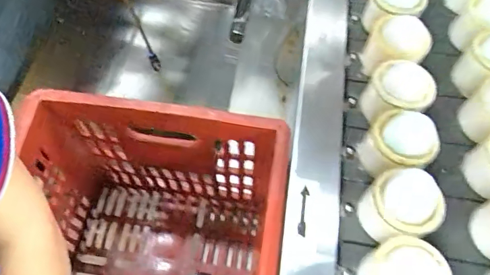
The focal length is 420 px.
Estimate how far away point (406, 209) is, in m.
0.359
